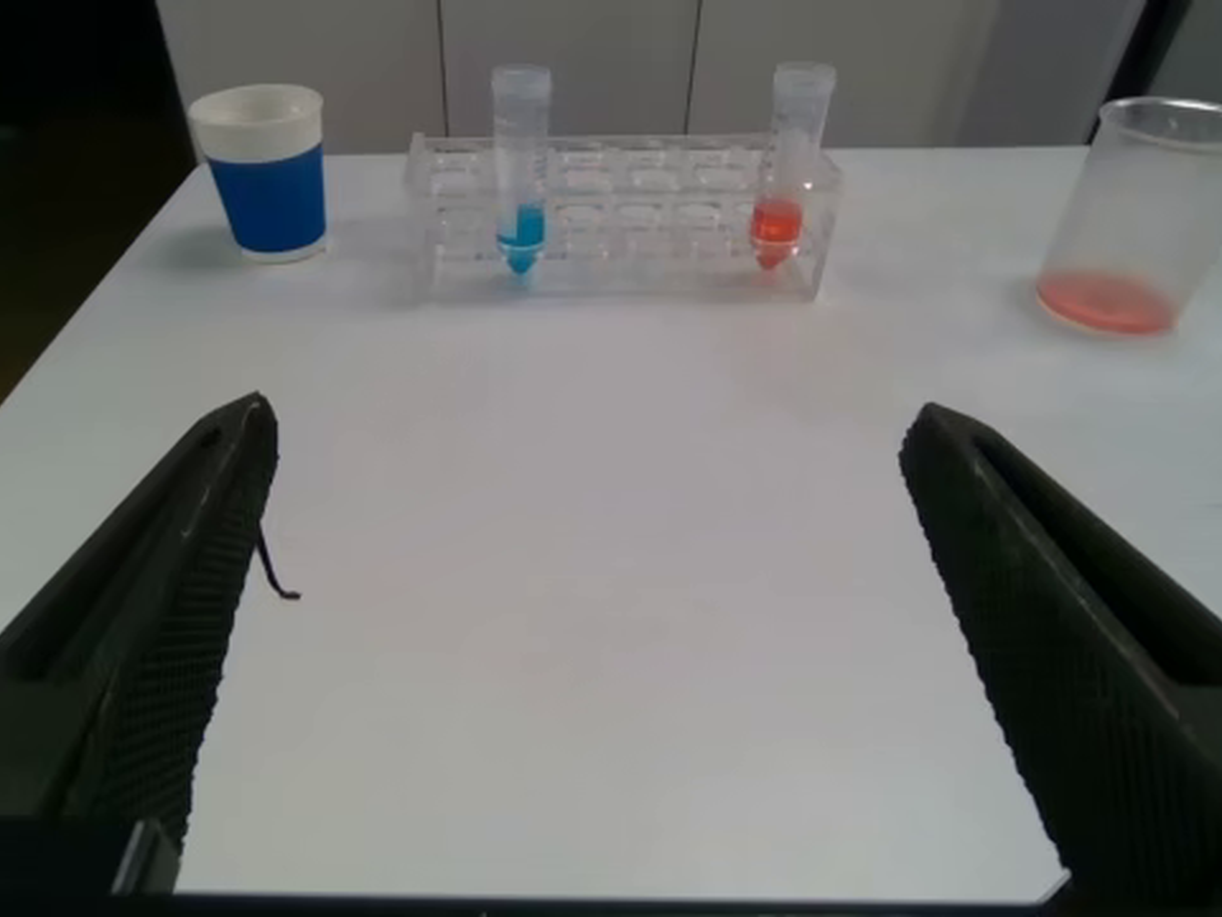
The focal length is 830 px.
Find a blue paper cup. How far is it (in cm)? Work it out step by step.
Position in the image: (276, 207)
Edges: (255, 85), (259, 260)
Span in the image = √((259 - 255)² + (260 - 85)²) = 175 px
Actual span ≈ 10.9 cm
Depth = focal length · actual span / span in the image = 830 · 10.9 / 175 = 51.7 cm
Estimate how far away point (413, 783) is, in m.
0.26
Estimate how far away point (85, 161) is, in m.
2.77
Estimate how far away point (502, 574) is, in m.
0.33
